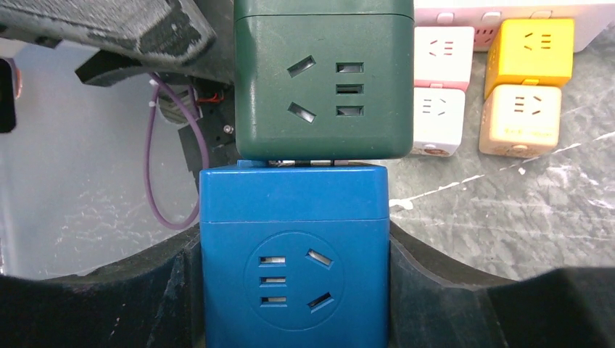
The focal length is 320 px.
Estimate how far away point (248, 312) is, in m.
0.09
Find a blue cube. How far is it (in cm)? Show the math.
Position in the image: (295, 220)
Edge pixels: (202, 254), (388, 254)
Apparent span = 388 - 202 = 186 px
Actual span ≈ 5.6 cm
Depth = focal length × actual span / apparent span = 320 × 5.6 / 186 = 9.6 cm
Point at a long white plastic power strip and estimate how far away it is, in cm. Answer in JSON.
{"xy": [596, 19], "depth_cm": 28.2}
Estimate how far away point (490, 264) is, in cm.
33.5
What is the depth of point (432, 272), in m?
0.07
